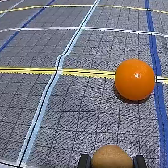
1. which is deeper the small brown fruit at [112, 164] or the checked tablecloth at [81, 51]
checked tablecloth
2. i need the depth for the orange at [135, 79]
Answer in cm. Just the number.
14.7
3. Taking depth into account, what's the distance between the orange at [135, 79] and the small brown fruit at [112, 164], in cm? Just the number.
7.1
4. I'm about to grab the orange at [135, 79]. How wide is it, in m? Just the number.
0.034
